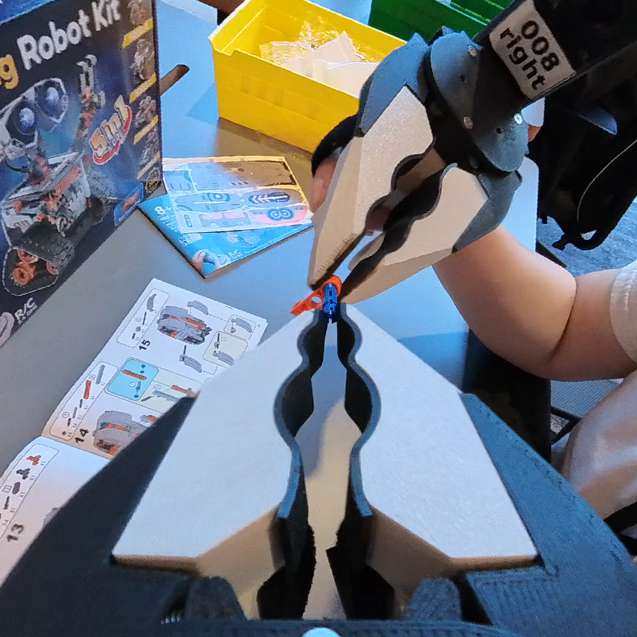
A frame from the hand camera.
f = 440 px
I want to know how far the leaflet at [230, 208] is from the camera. 0.546 m
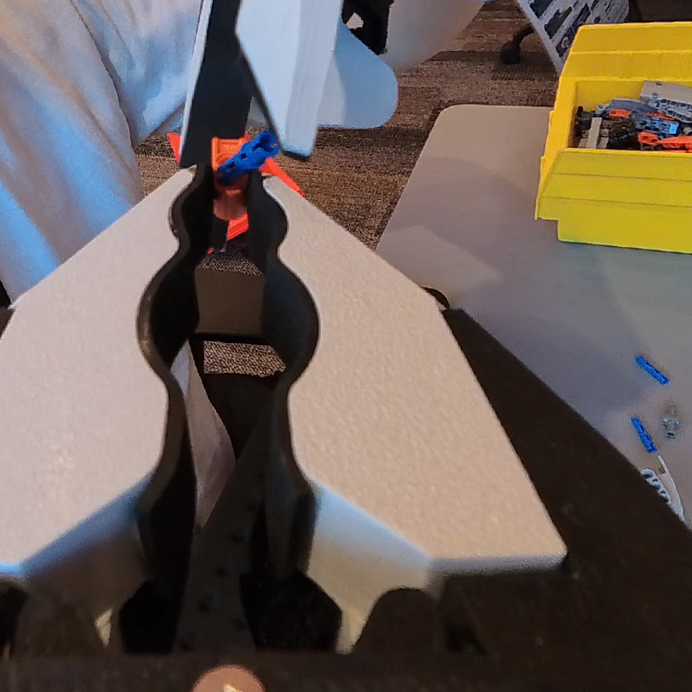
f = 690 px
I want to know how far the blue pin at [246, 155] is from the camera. 0.132 m
